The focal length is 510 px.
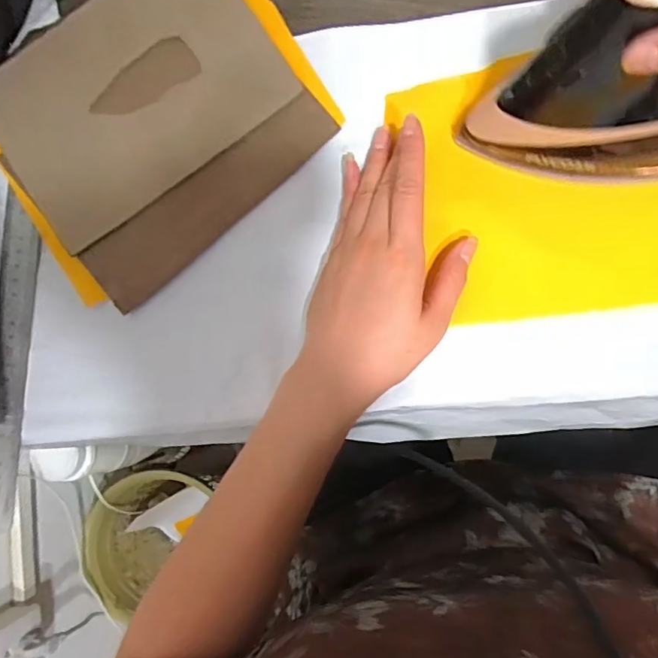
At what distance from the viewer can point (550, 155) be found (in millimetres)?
309

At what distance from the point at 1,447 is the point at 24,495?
43.7 centimetres

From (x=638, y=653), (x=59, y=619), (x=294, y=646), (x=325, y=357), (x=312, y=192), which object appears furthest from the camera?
(x=59, y=619)

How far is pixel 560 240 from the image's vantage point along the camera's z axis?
358 mm

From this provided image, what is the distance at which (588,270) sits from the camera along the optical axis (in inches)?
13.98

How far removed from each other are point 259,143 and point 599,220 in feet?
0.797

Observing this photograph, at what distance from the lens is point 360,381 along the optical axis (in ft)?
0.966

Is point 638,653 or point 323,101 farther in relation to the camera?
point 323,101

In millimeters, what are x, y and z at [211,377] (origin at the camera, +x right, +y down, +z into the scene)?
(-80, 36, 364)

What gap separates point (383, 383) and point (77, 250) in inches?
9.15

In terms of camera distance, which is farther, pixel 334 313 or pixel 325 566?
pixel 325 566

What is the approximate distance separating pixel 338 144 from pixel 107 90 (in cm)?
16.3

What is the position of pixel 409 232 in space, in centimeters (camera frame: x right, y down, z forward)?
(4.8, -5.4, 29.7)

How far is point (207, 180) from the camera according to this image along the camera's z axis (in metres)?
0.373

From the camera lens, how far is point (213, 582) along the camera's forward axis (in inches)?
12.15

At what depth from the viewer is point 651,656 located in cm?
17.1

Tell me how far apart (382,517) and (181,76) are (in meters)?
0.364

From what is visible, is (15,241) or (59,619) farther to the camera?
(59,619)

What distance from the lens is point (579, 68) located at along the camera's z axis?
0.255m

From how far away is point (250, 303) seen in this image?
0.355m

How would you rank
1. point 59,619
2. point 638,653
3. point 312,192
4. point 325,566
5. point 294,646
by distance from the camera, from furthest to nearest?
point 59,619 > point 325,566 > point 312,192 > point 294,646 > point 638,653

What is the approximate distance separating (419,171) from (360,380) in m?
0.126

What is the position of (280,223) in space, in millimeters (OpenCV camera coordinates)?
(-30, -69, 356)
